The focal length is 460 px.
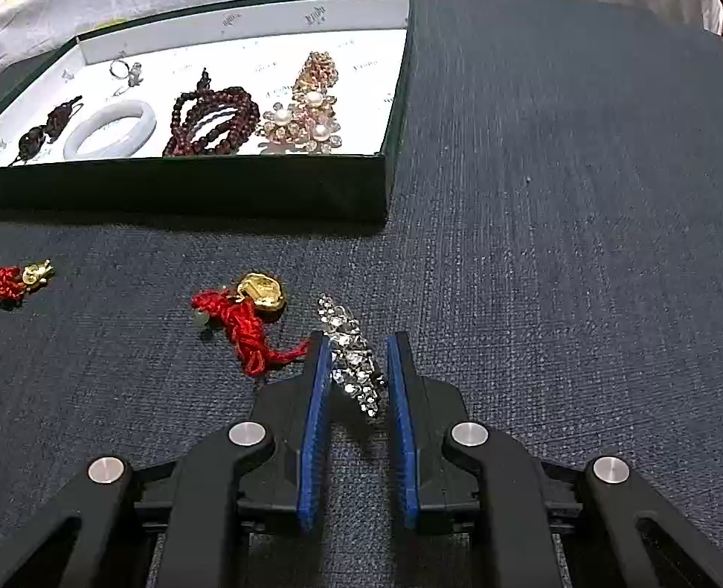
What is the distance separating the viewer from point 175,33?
32.5 centimetres

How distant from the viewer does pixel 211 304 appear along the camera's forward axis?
164 millimetres

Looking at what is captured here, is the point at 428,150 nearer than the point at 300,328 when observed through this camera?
No

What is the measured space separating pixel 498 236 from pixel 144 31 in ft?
1.16

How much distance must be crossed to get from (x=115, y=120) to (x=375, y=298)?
237 millimetres

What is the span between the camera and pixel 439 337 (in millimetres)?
157

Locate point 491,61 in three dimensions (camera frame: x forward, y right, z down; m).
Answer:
(0.278, 0.091, -0.158)

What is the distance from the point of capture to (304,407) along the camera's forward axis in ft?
0.31

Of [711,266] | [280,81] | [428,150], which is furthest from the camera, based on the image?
[280,81]

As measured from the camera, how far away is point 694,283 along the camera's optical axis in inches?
6.14

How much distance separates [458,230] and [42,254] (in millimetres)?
212

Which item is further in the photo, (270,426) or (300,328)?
(300,328)

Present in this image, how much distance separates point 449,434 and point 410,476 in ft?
0.04

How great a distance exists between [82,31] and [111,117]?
0.42m

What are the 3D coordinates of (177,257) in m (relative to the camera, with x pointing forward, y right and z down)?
(0.191, -0.081, -0.014)

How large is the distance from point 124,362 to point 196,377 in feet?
0.11

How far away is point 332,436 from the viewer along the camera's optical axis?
0.460 ft

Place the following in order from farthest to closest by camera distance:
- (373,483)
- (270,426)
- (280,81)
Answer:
(280,81), (373,483), (270,426)

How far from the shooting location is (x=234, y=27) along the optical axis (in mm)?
317

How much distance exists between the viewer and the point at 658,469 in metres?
0.12

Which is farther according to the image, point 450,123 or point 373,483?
point 450,123

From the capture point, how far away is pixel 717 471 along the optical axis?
0.11 m

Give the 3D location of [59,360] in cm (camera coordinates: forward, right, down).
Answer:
(16.4, -12.7, 3.3)
